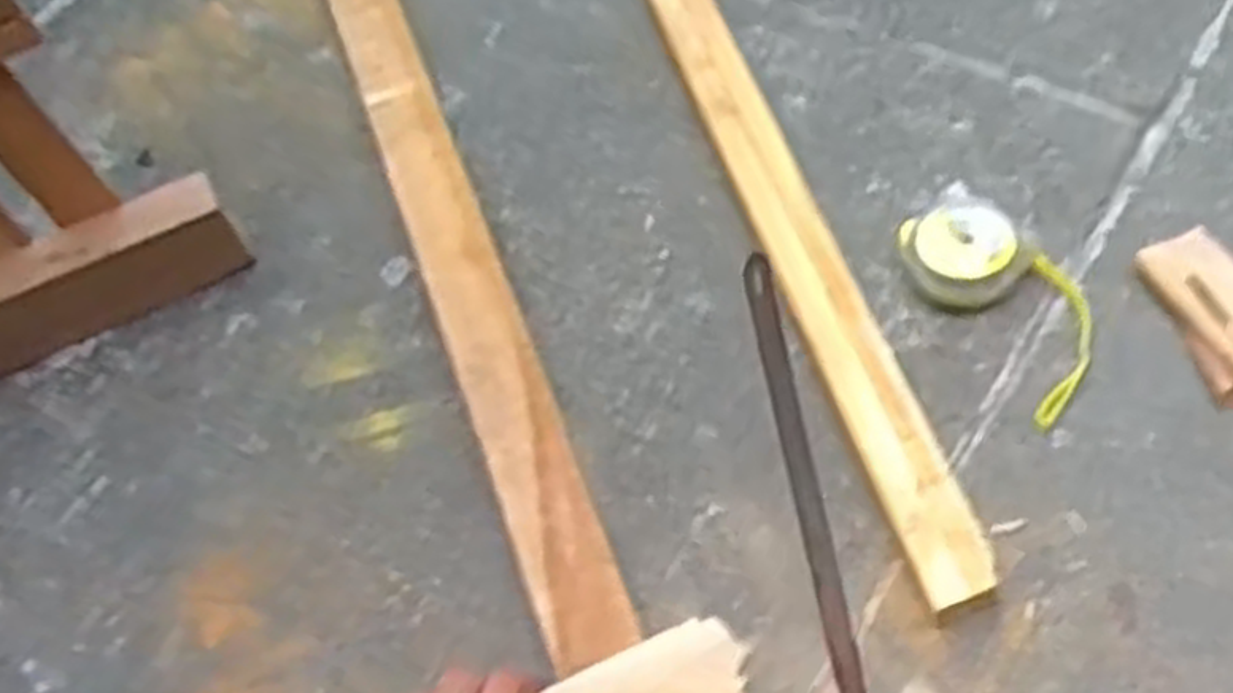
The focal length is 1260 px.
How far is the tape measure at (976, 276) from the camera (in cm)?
72.0
